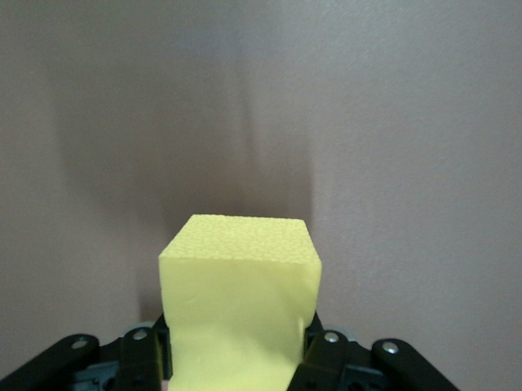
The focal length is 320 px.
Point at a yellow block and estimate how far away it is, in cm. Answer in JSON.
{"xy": [240, 277], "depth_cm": 11.2}
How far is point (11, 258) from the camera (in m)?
0.201
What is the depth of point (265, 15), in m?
0.170
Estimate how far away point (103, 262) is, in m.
0.197
